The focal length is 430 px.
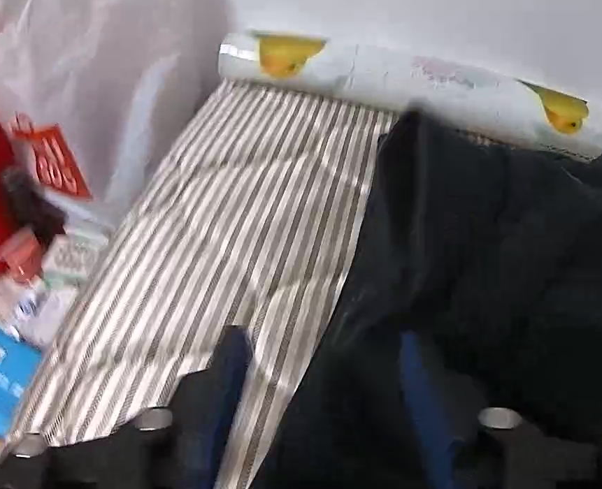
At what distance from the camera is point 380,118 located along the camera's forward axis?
1.121 feet

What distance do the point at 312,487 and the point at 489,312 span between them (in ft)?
0.371

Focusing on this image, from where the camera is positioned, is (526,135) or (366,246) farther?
(526,135)

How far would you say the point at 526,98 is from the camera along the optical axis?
316mm

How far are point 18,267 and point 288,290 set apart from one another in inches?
13.63

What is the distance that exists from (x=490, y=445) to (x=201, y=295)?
0.177 m

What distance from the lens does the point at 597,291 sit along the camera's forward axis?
19.9cm

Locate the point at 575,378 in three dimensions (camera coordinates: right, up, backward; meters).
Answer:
(0.131, -0.067, -0.173)

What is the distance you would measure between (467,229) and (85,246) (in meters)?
0.381

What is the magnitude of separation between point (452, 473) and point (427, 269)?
0.471ft

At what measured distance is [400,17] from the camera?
317 millimetres

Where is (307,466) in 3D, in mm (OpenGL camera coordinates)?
(1, -87, -154)

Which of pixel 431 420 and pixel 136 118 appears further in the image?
pixel 136 118

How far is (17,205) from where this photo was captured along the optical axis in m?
0.403

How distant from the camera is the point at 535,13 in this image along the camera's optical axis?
0.901ft

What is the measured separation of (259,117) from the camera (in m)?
0.332

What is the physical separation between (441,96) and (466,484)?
318 millimetres

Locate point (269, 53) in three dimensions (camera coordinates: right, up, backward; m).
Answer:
(-0.028, 0.160, -0.339)

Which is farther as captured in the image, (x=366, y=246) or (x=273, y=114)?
(x=273, y=114)

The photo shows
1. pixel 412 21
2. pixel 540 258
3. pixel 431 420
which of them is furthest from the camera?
pixel 412 21

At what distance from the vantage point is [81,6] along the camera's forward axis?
0.885ft

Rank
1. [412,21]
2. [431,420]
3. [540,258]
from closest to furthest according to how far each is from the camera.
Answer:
[431,420], [540,258], [412,21]

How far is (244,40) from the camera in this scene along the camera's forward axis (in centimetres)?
34.5
